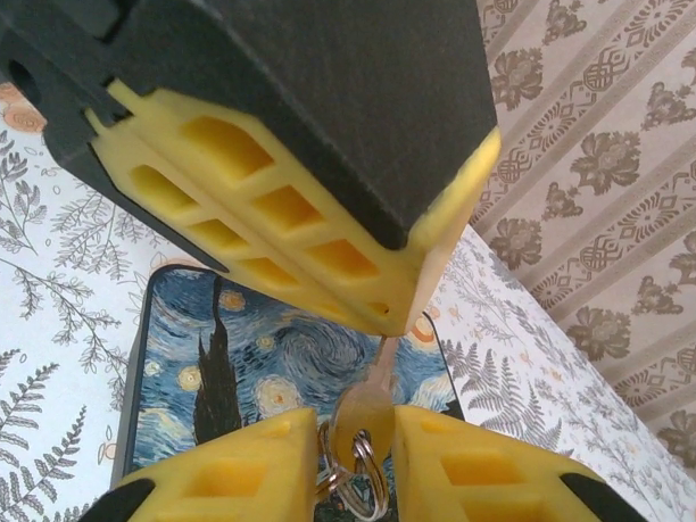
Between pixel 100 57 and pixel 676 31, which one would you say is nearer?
pixel 100 57

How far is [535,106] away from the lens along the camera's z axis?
506 mm

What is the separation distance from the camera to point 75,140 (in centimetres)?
6.3

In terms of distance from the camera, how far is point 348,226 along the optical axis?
5.7cm

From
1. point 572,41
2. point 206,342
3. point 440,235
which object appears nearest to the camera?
point 440,235

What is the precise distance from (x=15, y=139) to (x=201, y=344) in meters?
0.240

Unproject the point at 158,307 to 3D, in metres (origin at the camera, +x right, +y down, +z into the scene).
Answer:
(-0.086, 0.021, 0.203)

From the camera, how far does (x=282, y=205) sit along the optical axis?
0.062m

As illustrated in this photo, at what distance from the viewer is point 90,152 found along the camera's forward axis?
0.064m

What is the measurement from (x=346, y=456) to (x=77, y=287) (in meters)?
0.241

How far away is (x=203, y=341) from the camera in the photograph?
0.203m

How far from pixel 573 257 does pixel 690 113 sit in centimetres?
18.0

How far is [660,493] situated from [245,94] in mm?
538

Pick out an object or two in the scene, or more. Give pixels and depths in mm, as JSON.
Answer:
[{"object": "blue painted box", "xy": [234, 362], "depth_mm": 204}]

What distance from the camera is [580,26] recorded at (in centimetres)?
45.9

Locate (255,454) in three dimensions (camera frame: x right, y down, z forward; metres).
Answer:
(-0.015, 0.031, 0.072)

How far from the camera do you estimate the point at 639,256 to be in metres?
0.467

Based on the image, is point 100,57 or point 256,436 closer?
point 100,57
